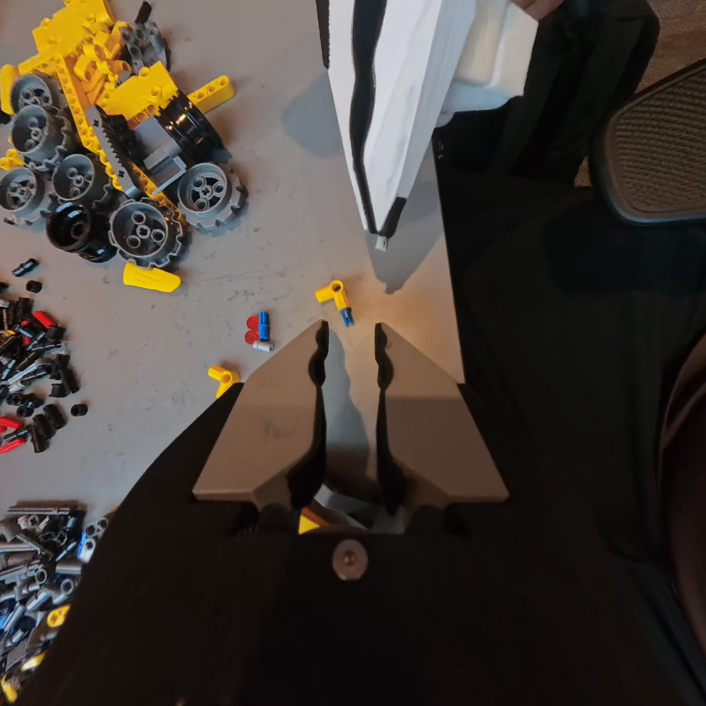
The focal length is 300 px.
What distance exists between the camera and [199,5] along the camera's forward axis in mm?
200

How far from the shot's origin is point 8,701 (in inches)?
6.30

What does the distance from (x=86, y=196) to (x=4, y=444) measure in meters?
0.16

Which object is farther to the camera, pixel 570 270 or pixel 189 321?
pixel 570 270

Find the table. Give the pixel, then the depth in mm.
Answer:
(229, 305), 175 mm

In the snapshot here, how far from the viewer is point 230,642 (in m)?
0.04

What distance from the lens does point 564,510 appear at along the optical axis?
6.1 centimetres

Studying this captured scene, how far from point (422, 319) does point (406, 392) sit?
77 mm

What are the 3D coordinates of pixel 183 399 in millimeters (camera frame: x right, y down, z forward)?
(-99, 27, 173)

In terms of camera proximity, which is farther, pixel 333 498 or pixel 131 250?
pixel 131 250

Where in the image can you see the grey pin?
(381,243)

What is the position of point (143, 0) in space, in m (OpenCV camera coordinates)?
(-0.146, -0.246, 0.207)

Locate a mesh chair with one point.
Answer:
[657, 145]

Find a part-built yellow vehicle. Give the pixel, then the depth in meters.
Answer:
(114, 88), 0.193 meters

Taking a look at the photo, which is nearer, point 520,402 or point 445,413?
point 445,413

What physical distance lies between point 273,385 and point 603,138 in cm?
21.3

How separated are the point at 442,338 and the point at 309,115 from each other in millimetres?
157

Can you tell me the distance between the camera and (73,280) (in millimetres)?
192

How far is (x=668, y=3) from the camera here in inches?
32.38

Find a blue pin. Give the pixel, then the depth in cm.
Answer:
(347,317), 15.9 cm

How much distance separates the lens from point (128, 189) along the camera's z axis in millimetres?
175

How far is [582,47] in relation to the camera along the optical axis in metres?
0.41
